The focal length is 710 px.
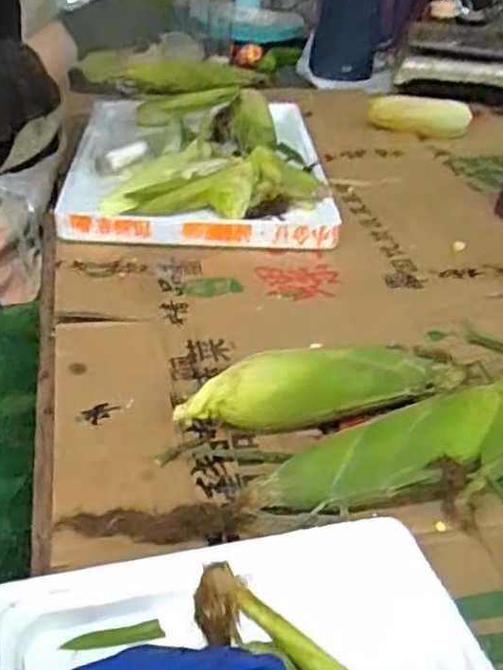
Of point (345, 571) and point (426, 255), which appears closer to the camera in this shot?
point (345, 571)

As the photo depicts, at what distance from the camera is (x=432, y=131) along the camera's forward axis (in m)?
1.415

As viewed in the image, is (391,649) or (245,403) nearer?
(391,649)

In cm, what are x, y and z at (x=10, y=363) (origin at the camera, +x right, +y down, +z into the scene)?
(-30.8, 3.6, 89.1)

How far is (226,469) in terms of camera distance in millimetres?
632

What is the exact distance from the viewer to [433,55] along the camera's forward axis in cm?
159.7

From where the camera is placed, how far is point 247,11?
1942mm

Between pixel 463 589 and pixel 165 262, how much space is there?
54.3 cm

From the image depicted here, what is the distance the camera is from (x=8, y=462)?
2.435ft

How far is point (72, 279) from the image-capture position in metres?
0.861

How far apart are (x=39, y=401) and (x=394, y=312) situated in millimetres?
428

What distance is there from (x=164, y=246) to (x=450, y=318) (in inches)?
14.67

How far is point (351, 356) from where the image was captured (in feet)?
2.196

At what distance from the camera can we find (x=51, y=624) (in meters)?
0.442

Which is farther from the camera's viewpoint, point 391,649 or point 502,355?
point 502,355

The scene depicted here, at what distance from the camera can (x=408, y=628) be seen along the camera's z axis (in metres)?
0.456

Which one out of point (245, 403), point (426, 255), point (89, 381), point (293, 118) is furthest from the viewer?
point (293, 118)

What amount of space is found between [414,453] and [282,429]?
5.15 inches

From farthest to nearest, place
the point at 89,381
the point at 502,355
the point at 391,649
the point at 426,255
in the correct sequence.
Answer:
the point at 426,255
the point at 502,355
the point at 89,381
the point at 391,649

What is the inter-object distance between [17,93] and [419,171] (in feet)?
2.231

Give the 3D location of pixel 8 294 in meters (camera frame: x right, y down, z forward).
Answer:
(-0.367, -0.061, 1.049)

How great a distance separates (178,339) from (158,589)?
0.365m

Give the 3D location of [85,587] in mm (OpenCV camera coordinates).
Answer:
(-109, 165, 457)
